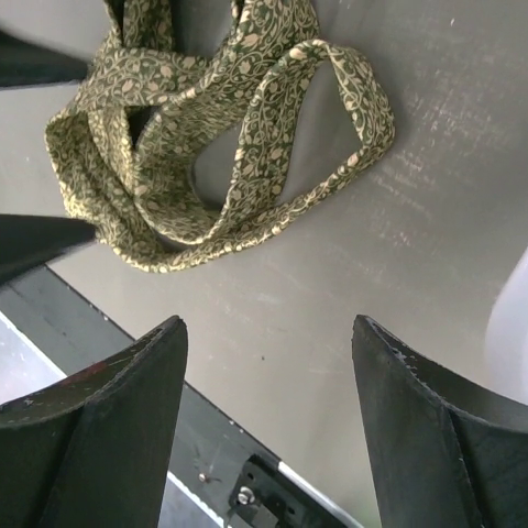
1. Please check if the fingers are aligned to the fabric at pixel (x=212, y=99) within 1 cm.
No.
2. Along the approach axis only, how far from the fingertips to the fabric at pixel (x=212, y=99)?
12.4 cm.
